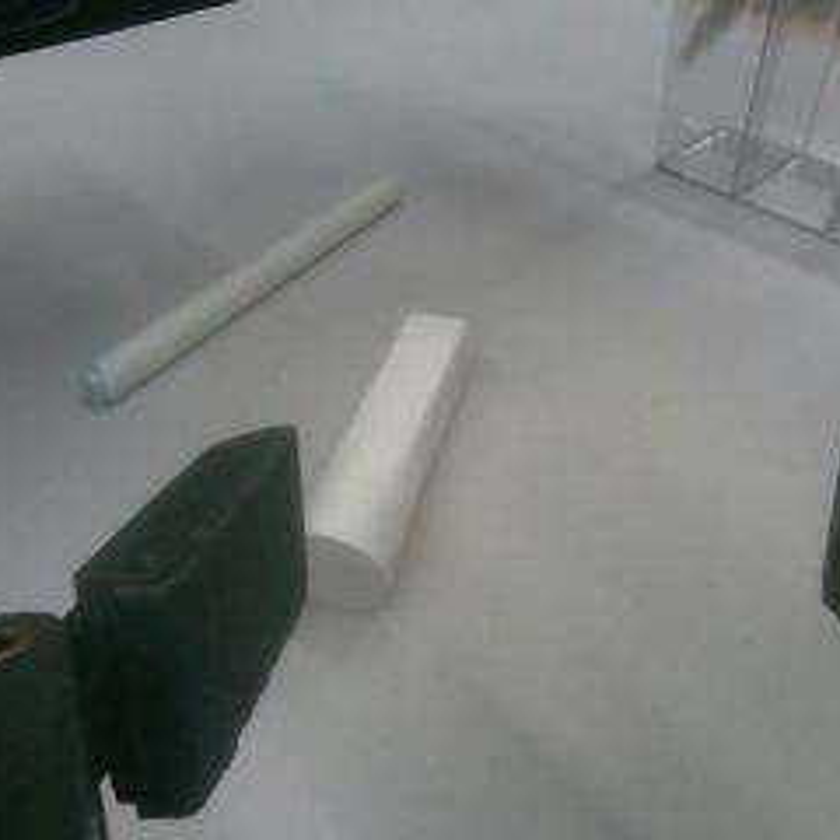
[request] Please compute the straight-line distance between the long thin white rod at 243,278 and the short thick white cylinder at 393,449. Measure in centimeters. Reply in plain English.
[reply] approx 10.9 cm
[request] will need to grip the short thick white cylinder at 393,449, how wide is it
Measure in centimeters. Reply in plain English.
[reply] Approximately 2.3 cm.
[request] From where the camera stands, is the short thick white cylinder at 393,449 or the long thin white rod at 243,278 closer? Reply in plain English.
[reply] The short thick white cylinder is closer to the camera.
